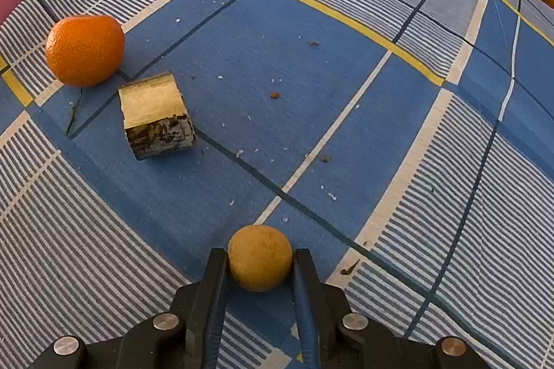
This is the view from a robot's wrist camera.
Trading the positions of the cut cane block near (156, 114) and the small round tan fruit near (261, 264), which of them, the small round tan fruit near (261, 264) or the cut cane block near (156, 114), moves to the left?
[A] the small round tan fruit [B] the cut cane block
A
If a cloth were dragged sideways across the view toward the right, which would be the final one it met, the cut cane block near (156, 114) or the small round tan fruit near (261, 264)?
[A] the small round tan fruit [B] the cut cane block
A
